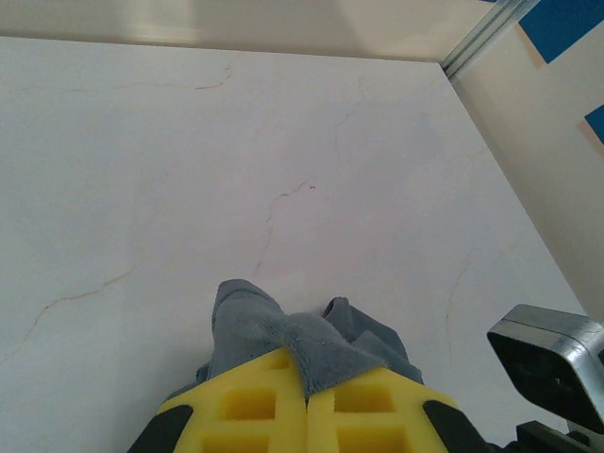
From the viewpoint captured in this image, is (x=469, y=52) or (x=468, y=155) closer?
(x=468, y=155)

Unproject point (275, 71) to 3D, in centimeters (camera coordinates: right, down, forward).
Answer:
(-3.9, -21.9, 52.3)

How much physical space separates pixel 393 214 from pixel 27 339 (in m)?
0.413

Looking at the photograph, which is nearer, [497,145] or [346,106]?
[346,106]

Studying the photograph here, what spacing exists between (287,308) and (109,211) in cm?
19.7

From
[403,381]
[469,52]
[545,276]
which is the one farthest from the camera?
[469,52]

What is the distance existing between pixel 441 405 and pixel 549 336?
0.113 m

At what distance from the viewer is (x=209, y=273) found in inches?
14.38

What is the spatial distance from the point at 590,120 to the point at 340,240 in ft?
1.587

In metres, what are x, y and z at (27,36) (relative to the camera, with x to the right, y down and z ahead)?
(-0.292, -0.202, 0.391)

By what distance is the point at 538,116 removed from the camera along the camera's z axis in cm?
65.5

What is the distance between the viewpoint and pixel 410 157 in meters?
0.570

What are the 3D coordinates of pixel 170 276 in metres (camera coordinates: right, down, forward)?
(-0.124, 0.048, 0.348)

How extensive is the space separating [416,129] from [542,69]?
25.7cm

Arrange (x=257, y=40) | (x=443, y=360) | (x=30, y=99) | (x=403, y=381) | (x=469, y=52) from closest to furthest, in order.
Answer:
(x=403, y=381)
(x=30, y=99)
(x=443, y=360)
(x=257, y=40)
(x=469, y=52)

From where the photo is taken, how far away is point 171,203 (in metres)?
0.378

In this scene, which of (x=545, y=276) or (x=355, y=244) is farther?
(x=545, y=276)

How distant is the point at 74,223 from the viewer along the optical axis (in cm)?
33.2

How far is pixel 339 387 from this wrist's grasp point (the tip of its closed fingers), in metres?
0.024

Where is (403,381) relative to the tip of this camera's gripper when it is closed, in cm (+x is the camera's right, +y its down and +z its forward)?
(1.8, -0.5, -2.2)

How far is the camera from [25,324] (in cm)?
28.7

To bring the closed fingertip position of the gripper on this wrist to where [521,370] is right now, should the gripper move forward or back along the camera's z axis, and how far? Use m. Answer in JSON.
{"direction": "forward", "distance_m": 0.070}

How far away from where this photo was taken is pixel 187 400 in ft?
0.215

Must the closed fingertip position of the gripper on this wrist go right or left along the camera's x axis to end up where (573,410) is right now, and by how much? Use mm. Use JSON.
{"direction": "right", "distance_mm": 109}

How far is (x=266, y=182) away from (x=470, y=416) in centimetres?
35.9

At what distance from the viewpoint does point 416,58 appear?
706mm

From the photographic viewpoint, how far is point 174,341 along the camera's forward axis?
1.070 feet
